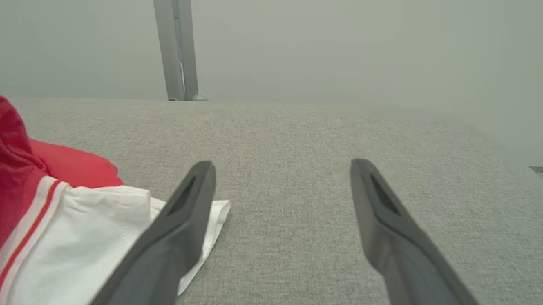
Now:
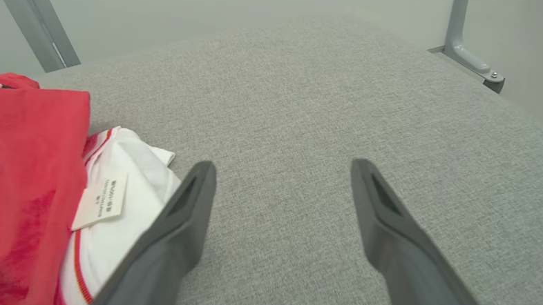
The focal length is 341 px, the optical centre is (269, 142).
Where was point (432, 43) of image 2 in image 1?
[537, 162]
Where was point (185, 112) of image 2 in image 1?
[305, 188]
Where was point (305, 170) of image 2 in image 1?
hidden
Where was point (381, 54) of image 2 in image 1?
[508, 184]
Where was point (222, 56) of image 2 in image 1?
[343, 138]
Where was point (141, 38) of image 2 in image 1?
[256, 84]
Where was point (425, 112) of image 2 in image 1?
out of view
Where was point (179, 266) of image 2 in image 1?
on the gripper
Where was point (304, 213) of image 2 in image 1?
out of view
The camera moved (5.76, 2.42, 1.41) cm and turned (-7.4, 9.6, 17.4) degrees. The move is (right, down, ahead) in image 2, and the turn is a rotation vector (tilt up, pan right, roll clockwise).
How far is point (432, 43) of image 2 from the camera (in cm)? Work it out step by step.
In image 1: (537, 162)
Lens distortion: too large to triangulate
Depth by eye ≈ 90.2 cm
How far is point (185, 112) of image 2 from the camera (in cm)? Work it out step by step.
In image 1: (305, 188)
Lens distortion: small
Without the rotation = (305, 188) rotated by (7.4, -9.6, -17.4) degrees = (254, 140)
Parallax in x = 254 - 185 = 69 px
Pixels from centre = 254 - 269 = -15 px
Depth = (focal length · move right - pixels from centre · move ahead) / parallax = (341 · 5.76 - (-15) · 1.41) / 69 = (1964.16 - (-21.15)) / 69 = 1985.31 / 69 = 28.8 cm
